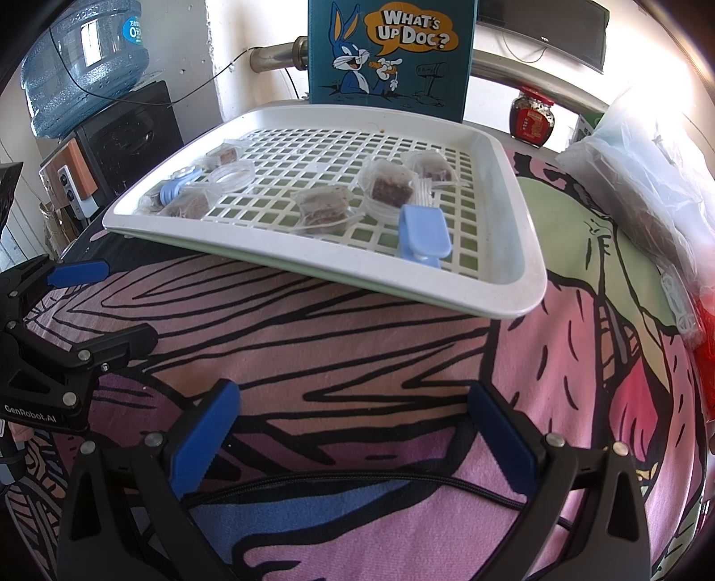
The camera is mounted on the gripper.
**Question:** Can you tell how far point column 526, row 421 is from the camera? Tell me briefly.
**Answer:** Its depth is about 0.071 m.

**Question:** I'd like the distance from the camera to point column 372, row 461. Tell me briefly.
**Answer:** Roughly 0.095 m.

**Question:** How far away from the viewer does point column 238, row 284 sit? Tell me briefly.
**Answer:** Estimated at 0.149 m.

**Question:** what is distance of point column 300, row 449 to the camera
Tell me briefly.
**Answer:** Around 0.098 m.

**Question:** Give me the direct distance from point column 580, row 240 to point column 300, row 449. Tell me briefly.
**Answer:** Straight line: 0.264 m.

**Question:** Estimate the distance that separates point column 238, row 284 and point column 526, row 421. Tell me briefly.
**Answer:** roughly 0.154 m

